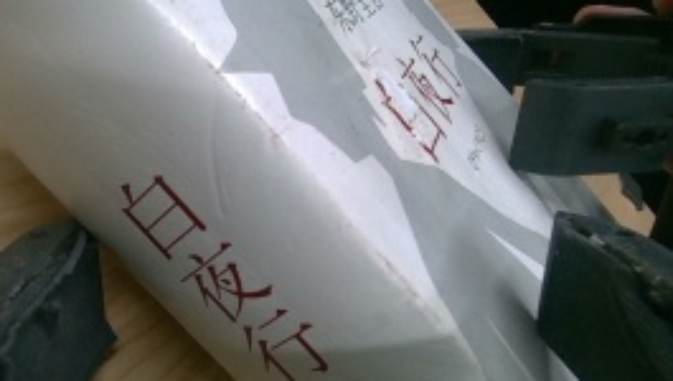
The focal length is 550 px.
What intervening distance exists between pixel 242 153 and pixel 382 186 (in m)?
0.023

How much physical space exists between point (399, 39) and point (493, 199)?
41mm

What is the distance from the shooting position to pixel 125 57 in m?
0.065

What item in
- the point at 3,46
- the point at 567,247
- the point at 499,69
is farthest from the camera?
the point at 499,69

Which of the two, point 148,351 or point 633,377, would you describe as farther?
point 148,351

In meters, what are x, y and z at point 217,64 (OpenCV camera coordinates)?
(-0.015, -0.016, 0.068)

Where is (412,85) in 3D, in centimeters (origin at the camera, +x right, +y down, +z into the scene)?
(1.5, -2.1, 11.4)

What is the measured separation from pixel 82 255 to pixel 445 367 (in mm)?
56

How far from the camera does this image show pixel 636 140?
0.489 ft

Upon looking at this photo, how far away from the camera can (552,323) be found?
0.304 feet

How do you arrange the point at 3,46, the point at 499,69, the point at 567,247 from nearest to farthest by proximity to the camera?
the point at 3,46, the point at 567,247, the point at 499,69

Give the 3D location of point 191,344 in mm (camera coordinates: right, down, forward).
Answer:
(-30, 32, 109)

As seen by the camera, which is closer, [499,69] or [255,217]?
[255,217]

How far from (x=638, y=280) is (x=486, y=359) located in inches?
0.95

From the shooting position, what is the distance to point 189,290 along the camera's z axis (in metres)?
0.075

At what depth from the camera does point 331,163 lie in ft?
0.246

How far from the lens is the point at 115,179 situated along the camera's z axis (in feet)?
0.231

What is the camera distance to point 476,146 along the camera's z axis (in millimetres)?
130

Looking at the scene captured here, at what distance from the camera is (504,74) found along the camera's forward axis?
21.4 centimetres

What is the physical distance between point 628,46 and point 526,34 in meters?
0.034

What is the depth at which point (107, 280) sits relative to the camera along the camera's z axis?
10.3 cm

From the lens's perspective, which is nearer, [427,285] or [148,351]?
[427,285]

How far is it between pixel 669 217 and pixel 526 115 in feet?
0.220
